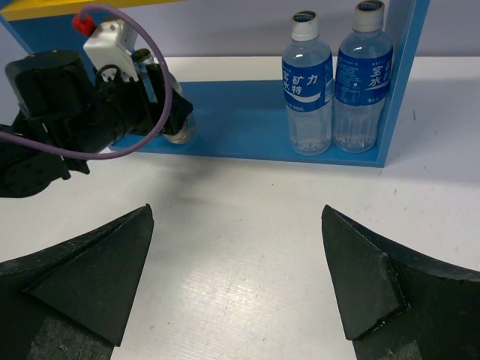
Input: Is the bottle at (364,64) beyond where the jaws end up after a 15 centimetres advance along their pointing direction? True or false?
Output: true
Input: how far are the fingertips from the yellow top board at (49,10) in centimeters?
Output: 38.7 centimetres
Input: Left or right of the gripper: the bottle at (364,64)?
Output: right
